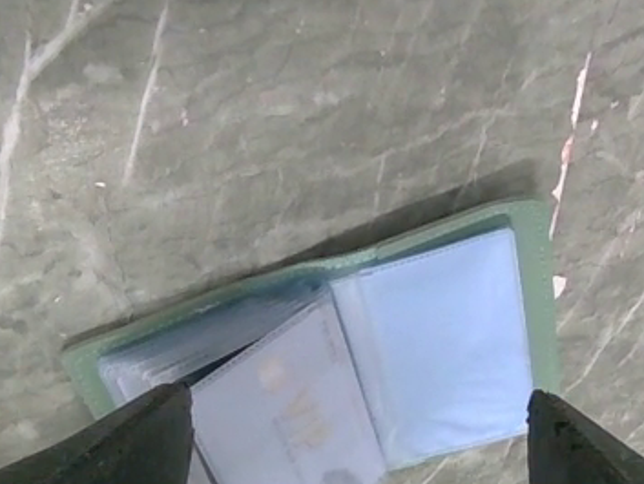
For this image, determine the depth of the point at x=261, y=260.
25.0 centimetres
Guess how far the point at x=630, y=435 is from the lens.
35.0 centimetres
Using depth, how far is the point at x=35, y=366 from the point at x=382, y=79?
13.5 centimetres
From the camera's viewpoint, is the point at x=602, y=229 closer in than the point at x=382, y=79? Yes or no?
No
